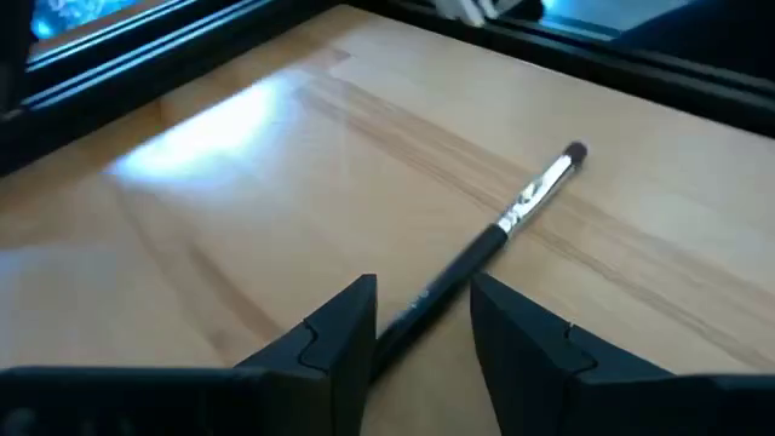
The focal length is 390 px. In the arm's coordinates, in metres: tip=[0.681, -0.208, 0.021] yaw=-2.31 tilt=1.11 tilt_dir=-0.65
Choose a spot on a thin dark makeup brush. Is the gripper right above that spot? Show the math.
Thin dark makeup brush: pixel (486, 252)
Going straight down, the gripper lands at: (431, 306)
Offset right in the picture ≈ 0.019 m
Offset up in the picture ≈ 0.018 m
Picture right, in the arm's axes = (cos(yaw), sin(yaw)) = (cos(-2.31), sin(-2.31)) = (-0.674, -0.739)
Picture up, in the arm's axes = (-sin(yaw), cos(yaw)) = (0.739, -0.674)
Move = offset right × picture right + offset up × picture up = 0.019 × (-0.674, -0.739) + 0.018 × (0.739, -0.674) = (0.000, -0.026) m
New position = tip + move = (0.681, -0.208) + (0.000, -0.026) = (0.681, -0.234) m
Length of the move = √(0.000² + (-0.026)²) = 0.026 m
Lined up (within 0.02 m)? 0.026 ≥ 0.02, so no
